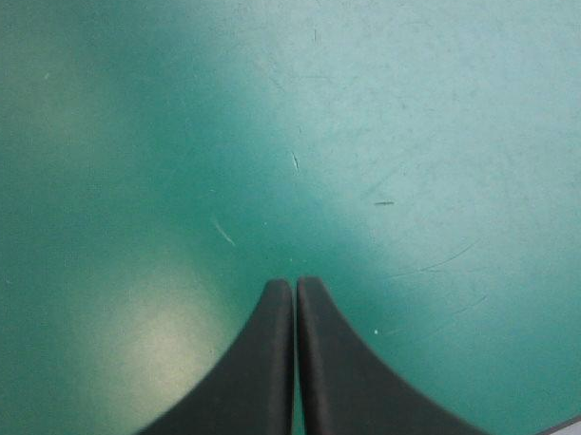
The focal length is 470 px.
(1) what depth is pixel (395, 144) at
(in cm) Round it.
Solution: It's roughly 25 cm from the lens.
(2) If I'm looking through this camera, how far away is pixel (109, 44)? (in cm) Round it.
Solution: About 27 cm.
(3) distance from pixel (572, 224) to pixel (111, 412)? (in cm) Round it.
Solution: The distance is about 25 cm.
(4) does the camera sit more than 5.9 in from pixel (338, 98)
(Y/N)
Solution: Y
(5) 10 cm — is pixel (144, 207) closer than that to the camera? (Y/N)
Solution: N
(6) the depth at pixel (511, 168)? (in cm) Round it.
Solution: Pixel (511, 168) sits about 24 cm away.
